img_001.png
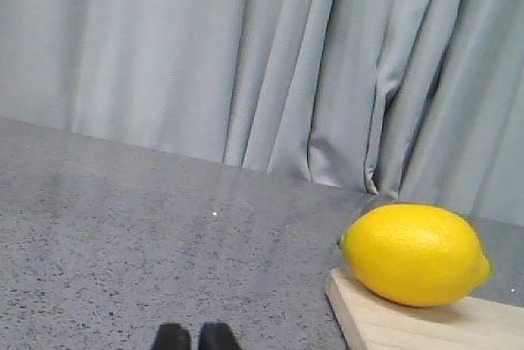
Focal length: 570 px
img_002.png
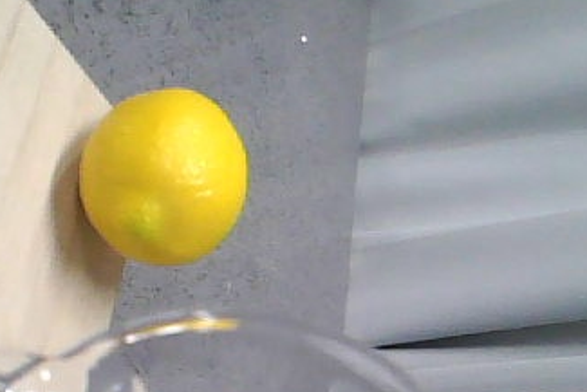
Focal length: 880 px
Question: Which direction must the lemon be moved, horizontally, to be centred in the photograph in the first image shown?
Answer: left

